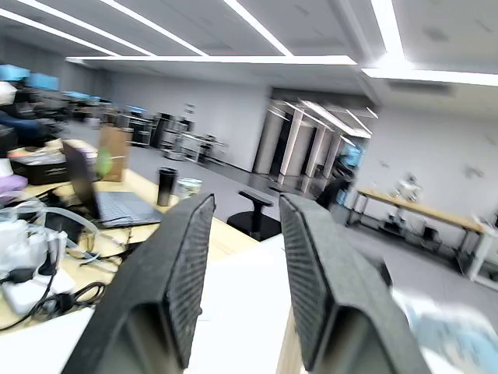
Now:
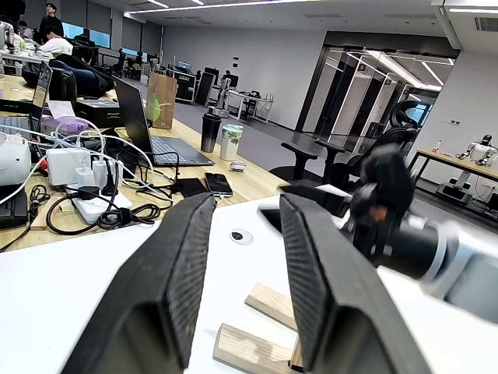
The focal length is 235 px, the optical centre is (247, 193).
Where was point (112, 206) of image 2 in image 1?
[49, 292]
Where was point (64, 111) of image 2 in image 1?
[2, 169]
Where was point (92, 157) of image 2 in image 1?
[30, 232]
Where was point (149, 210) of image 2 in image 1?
[95, 289]
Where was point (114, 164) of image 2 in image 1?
[55, 238]
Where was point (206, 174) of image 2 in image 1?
hidden
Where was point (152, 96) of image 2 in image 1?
[103, 149]
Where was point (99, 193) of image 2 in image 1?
[36, 273]
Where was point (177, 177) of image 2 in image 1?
[130, 241]
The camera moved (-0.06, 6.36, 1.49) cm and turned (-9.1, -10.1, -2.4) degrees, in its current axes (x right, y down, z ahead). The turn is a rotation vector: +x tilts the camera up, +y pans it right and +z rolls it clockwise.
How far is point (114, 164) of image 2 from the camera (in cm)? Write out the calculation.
Same point in image 1: (55, 238)
Lens distortion: small
Without the rotation = (55, 238) rotated by (9.1, 10.1, 2.4) degrees = (117, 191)
Disparity in y = 191 - 164 = 27 px
Pixels from centre = 191 - 193 = -2 px
Depth = (focal length * move down - pixels from centre * move ahead) / disparity = (235 * 6.36 - (-2) * 1.49) / 27 = (1494.6 - (-2.98)) / 27 = 1497.58 / 27 = 55.5 cm
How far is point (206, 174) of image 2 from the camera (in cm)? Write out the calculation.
Same point in image 1: hidden, so can't triangulate
Depth by eye: about 82.8 cm
